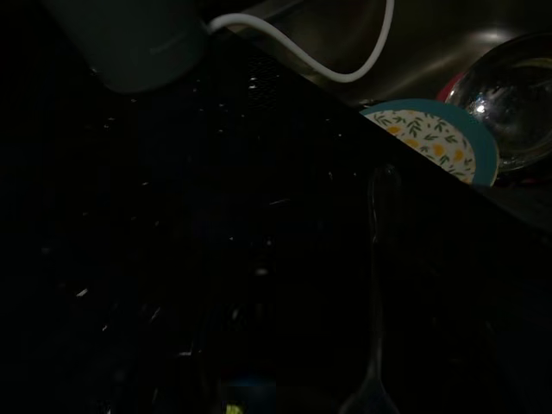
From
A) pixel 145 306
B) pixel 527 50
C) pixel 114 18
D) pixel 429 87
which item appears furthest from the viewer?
pixel 429 87

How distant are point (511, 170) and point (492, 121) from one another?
7.8 centimetres

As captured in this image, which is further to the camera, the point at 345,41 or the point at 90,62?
the point at 345,41

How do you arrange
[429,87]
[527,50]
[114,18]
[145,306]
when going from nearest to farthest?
[145,306]
[114,18]
[527,50]
[429,87]

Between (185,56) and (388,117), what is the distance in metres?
0.313

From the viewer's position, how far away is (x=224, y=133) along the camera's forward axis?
258mm

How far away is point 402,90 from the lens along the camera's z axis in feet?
1.840

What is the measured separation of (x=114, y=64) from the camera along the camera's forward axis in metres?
0.292

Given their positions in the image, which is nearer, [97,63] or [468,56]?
[97,63]

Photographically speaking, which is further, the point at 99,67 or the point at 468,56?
the point at 468,56

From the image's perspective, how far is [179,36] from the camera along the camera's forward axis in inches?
11.43

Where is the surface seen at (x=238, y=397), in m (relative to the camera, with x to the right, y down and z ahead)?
(-0.010, 0.053, 0.097)

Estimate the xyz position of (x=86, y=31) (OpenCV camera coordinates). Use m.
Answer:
(-0.148, -0.140, 0.272)

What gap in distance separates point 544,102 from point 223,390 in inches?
18.99

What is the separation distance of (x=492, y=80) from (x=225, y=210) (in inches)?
16.47

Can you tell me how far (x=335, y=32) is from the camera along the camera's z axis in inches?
18.81

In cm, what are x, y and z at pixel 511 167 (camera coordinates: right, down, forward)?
(27.8, -4.7, 39.9)

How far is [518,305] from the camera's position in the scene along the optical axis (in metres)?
0.158

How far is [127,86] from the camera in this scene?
1.016ft

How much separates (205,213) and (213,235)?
18 millimetres

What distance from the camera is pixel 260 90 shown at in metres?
0.285

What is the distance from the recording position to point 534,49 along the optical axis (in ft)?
1.334

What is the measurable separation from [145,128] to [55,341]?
0.544ft
